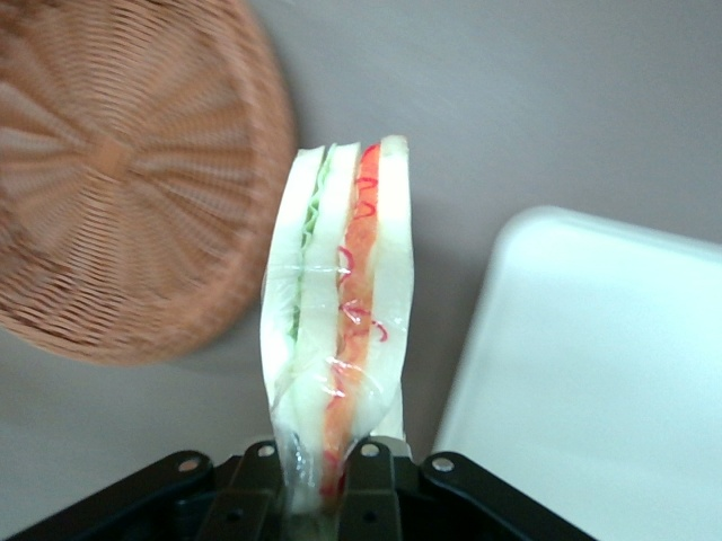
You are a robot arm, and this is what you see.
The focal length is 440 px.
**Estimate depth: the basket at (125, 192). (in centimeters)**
Roughly 33.0 cm.

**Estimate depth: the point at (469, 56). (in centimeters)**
Roughly 28.5 cm.

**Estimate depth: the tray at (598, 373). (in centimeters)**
Roughly 31.9 cm.

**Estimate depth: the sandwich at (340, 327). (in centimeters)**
Roughly 13.4 cm.

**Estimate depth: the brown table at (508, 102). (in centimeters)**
Roughly 28.8 cm.

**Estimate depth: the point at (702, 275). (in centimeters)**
Roughly 29.4 cm.

